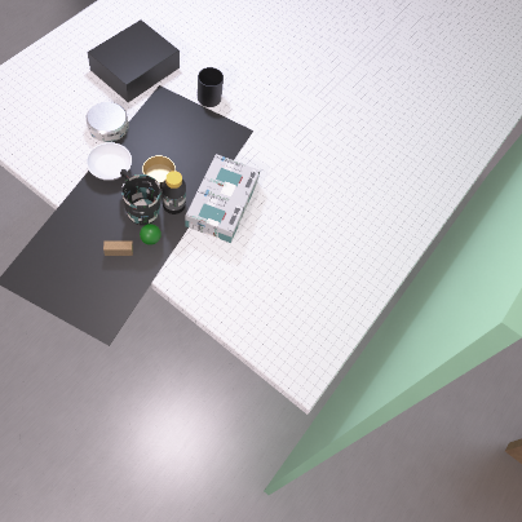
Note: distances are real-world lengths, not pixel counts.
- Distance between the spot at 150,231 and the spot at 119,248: 0.064 m
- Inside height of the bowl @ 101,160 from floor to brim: 0.020 m
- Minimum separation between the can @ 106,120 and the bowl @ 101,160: 0.018 m
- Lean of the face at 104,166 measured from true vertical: 90°
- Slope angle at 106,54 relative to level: 0°
